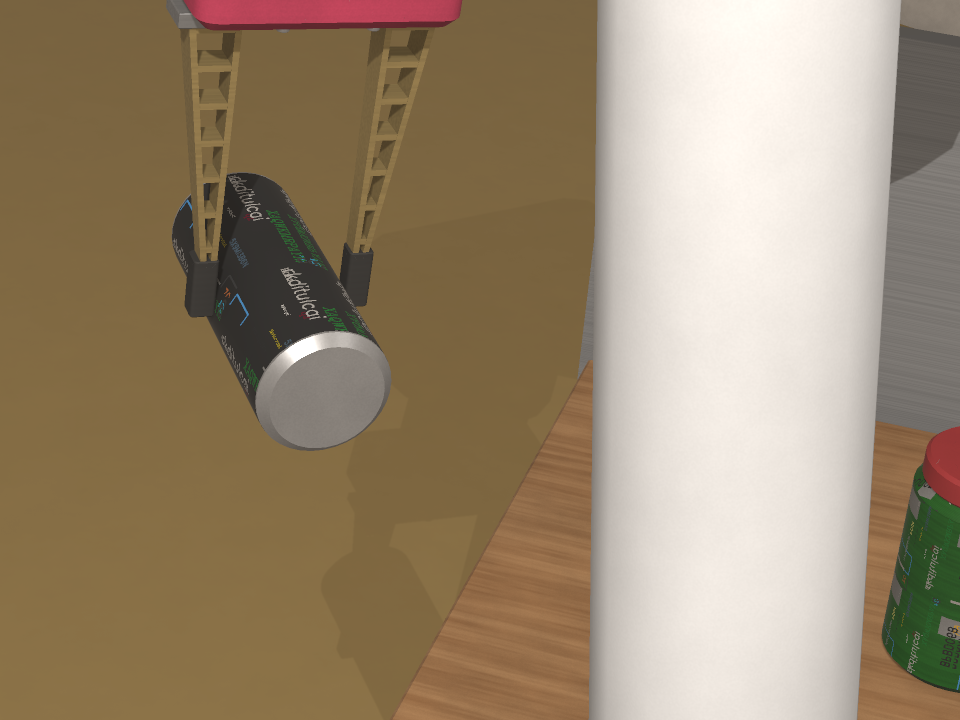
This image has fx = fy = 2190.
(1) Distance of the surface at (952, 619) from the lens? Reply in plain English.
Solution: Relative to the camera, the surface at (952, 619) sits at a depth of 113.8 centimetres.
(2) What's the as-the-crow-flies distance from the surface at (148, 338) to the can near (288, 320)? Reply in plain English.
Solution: The can near (288, 320) lies at a distance from the surface at (148, 338) of about 205.0 centimetres.
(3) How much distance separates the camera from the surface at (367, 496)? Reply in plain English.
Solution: Seen from the camera, the surface at (367, 496) lies at a depth of 253.9 centimetres.
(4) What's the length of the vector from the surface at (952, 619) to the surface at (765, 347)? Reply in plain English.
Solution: The actual distance between the surface at (952, 619) and the surface at (765, 347) is close to 59.8 centimetres.
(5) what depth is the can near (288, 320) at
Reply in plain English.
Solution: From the lens, the can near (288, 320) is about 81.2 centimetres away.
